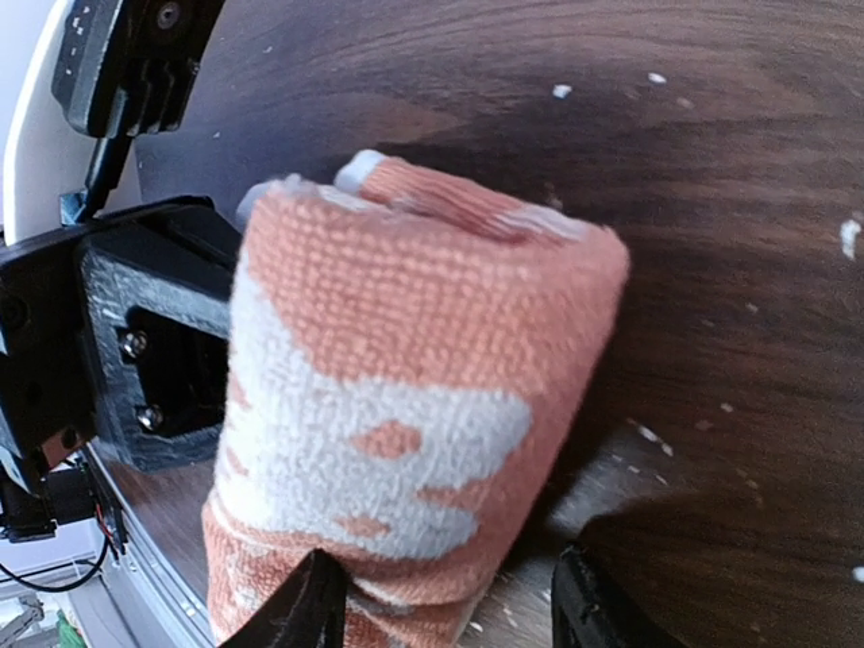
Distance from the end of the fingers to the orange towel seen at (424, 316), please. 6.2 centimeters
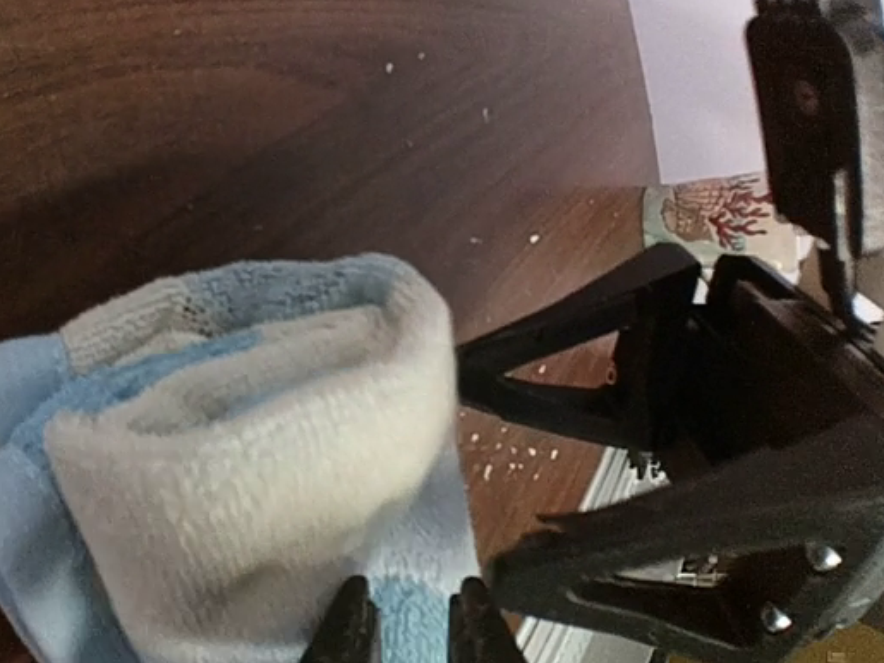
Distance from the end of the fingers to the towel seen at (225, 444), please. 4.9 centimeters
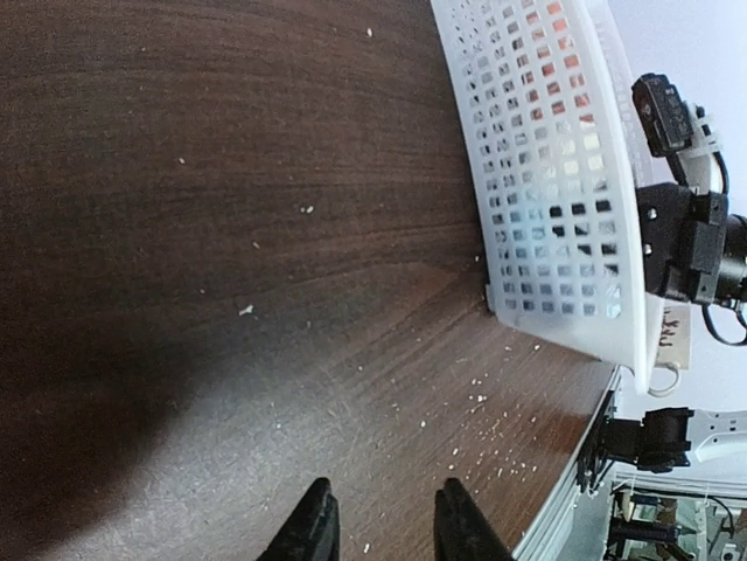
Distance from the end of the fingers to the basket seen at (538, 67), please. 20.4 centimeters
